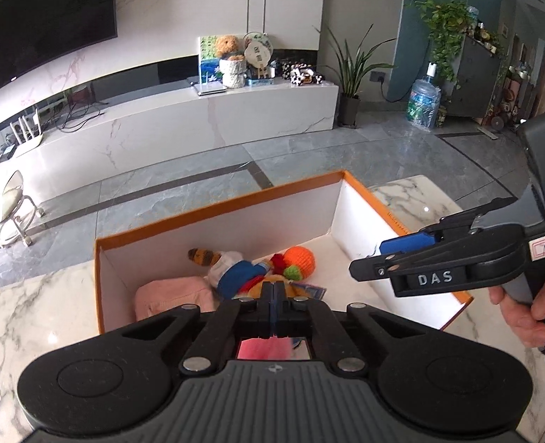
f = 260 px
What's the distance from my viewpoint to the spot at (345,168) in centimetres? Digits only. Answer: 127.7
what depth is the spot at (78,200) at
(Unit: centimetres) Digits only. Answer: 103.5
Tell me the distance from the camera to the spot at (161,52). (Unit: centimetres) Digits only. Answer: 108.4
the spot at (372,328) further from lens than the spot at (141,167) Answer: Nope.
What's the range from the camera to the spot at (154,204) in centimetres? Digits only. Answer: 103.4
Distance of the spot at (298,269) from the lens in centimetres? Digits only. Answer: 29.6
Please determine how far apart the spot at (345,168) and the spot at (161,52) are. (Unit: centimetres) Digits only. Answer: 115.2
